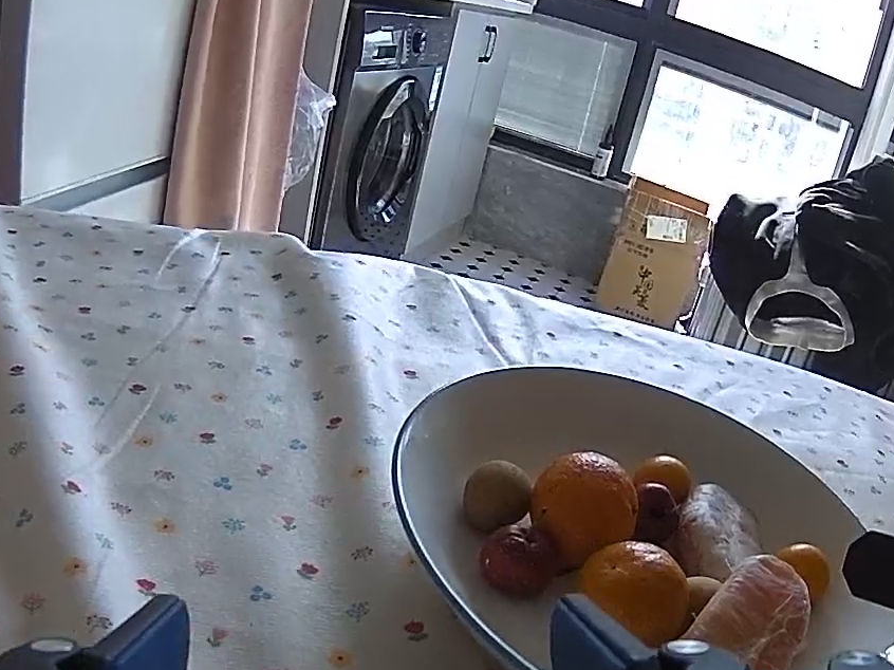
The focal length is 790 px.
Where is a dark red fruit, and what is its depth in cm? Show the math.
Position in the image: (519, 558)
Edge pixels: (482, 548), (556, 573)
Size in the image = sqrt((556 - 482)**2 + (573 - 548)**2) = 78 px
Real size ~ 2.7 cm
Depth = focal length * real size / size in the image = 790 * 2.7 / 78 = 27.3 cm
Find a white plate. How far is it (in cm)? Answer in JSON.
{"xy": [525, 415], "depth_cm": 32.8}
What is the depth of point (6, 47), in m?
0.79
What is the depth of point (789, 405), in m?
0.47
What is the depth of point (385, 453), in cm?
31.9
